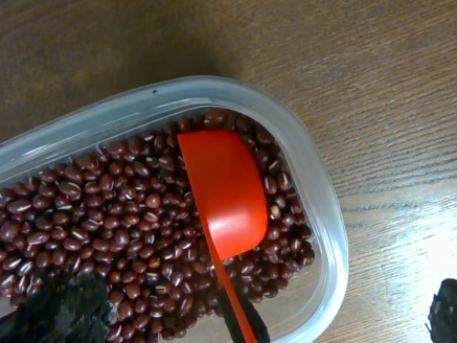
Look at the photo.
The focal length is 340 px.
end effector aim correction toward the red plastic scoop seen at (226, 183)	left 0.8 in / up 0.3 in
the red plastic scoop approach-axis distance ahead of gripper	2.1 in
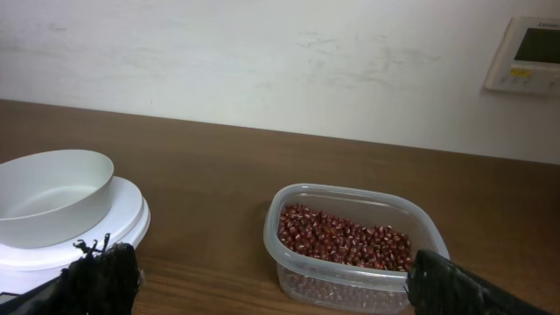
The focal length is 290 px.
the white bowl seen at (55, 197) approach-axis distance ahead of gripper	7.7 in
